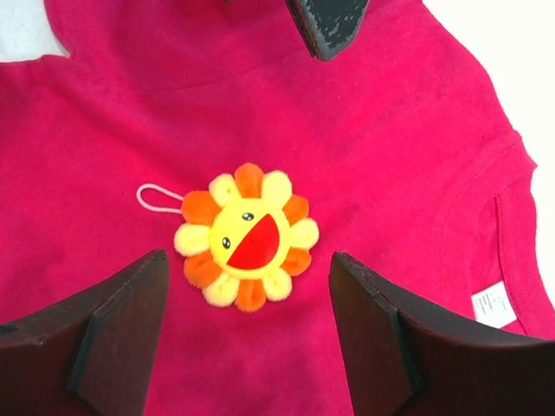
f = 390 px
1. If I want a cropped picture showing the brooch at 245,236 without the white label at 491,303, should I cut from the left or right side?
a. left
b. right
b
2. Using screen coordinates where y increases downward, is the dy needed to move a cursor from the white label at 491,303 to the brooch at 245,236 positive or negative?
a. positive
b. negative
b
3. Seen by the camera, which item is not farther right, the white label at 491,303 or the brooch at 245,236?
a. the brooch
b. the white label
a
